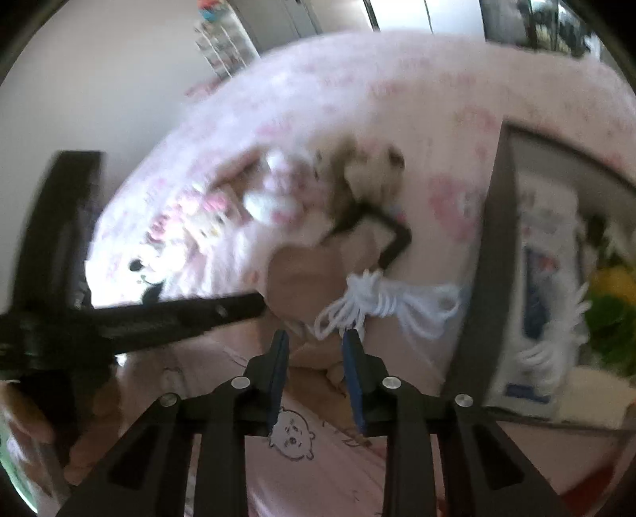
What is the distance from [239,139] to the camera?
43.6 centimetres

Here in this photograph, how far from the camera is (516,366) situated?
105mm

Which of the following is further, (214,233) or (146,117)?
(146,117)

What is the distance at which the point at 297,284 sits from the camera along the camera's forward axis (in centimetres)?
20.1

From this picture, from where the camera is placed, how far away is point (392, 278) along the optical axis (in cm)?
21.7

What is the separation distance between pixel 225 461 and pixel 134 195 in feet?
2.45

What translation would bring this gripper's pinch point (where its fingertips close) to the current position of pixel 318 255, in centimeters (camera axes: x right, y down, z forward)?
(0.2, -5.1, 8.0)

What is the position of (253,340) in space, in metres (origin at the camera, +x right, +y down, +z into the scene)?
(-0.064, 0.070, 0.240)

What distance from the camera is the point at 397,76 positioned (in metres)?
0.39

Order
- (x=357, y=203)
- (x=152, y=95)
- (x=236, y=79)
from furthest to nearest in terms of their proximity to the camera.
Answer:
(x=152, y=95) > (x=236, y=79) > (x=357, y=203)

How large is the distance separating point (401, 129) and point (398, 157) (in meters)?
0.12

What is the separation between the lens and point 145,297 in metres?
0.31

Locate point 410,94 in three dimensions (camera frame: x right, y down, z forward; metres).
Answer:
(0.174, -0.327, 0.339)

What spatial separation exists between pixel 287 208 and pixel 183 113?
217.6 centimetres

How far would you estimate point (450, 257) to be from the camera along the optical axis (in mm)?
203

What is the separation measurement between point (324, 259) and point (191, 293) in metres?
0.20

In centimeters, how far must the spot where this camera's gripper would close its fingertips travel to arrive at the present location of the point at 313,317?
6.2

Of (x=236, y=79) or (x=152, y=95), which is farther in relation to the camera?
(x=152, y=95)

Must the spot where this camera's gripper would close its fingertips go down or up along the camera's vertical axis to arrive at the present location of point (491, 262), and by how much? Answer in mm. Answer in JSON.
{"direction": "up", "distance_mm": 44}

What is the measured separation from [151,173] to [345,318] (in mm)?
707

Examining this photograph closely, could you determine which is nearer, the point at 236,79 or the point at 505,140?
the point at 505,140

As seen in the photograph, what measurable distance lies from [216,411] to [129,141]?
7.282 ft

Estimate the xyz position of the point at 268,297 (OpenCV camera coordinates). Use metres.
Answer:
(-0.040, 0.021, 0.204)

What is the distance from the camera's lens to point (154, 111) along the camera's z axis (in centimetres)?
137.7

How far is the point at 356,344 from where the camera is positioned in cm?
10.4

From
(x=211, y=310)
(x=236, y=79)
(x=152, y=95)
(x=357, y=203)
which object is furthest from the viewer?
(x=152, y=95)

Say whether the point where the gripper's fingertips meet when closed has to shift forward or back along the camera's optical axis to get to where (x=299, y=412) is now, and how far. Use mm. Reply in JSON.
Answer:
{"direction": "forward", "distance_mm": 36}
